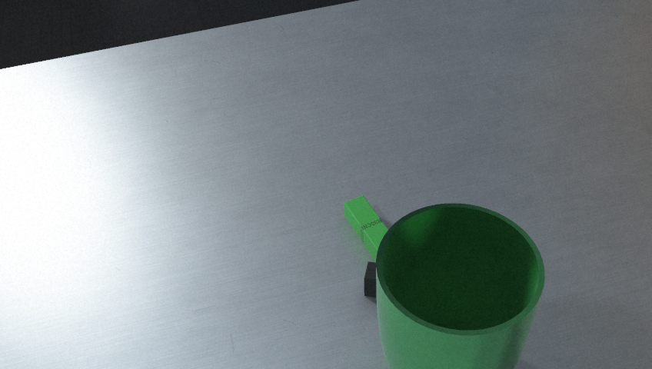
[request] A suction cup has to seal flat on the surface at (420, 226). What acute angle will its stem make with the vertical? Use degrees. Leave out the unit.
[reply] 90
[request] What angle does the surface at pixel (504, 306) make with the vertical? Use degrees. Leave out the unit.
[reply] 6
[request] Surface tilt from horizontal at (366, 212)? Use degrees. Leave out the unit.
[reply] 0
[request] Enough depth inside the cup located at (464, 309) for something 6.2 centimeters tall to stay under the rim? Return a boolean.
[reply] true
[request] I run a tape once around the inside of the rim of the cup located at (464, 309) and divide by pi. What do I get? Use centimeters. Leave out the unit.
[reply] 8.9
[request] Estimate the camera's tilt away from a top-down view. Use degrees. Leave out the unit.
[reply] 45
